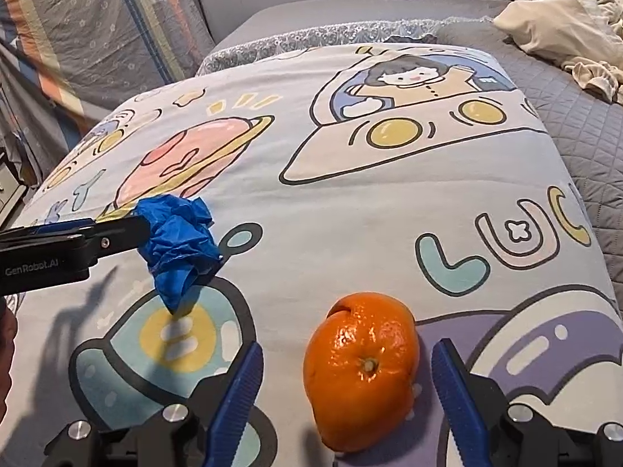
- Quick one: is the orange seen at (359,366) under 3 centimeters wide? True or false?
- False.
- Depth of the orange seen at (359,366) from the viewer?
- 11.9 centimeters.
